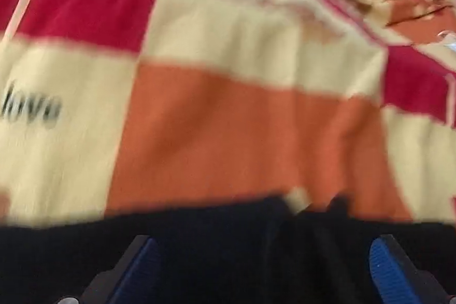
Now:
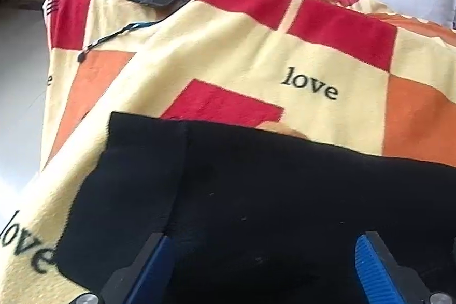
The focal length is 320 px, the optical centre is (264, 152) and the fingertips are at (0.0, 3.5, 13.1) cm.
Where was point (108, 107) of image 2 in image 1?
out of view
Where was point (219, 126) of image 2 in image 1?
out of view
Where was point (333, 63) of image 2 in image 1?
[60, 66]
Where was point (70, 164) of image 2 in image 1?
out of view
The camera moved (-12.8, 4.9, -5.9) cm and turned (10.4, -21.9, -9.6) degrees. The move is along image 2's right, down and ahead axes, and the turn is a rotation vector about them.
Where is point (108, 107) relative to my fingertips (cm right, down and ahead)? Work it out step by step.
Match in image 1: out of view, so can't triangulate
Depth by eye ≈ 22.5 cm
Right of the camera ≈ -12.1 cm
Down from the camera ≈ -3.5 cm
From the fingertips = (right, down, depth) - fingertips = (-12.1, -3.5, 22.5) - (0.0, 3.5, 13.1) = (-12.1, -7.0, 9.4) cm
Is that point where the fingertips would close? no
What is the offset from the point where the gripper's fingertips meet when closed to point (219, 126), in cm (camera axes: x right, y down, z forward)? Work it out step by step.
Match in image 1: out of view, so can't triangulate
Depth by eye ≈ 19.8 cm
Right of the camera = (x - centre x) · depth / focal length = (219 - 264) · 19.8 / 320 = -2.8 cm
Down from the camera = (y - centre y) · depth / focal length = (126 - 152) · 19.8 / 320 = -1.6 cm
From the fingertips = (right, down, depth) - fingertips = (-2.8, -1.6, 19.8) - (0.0, 3.5, 13.1) = (-2.8, -5.1, 6.7) cm
Is that point where the fingertips would close? no
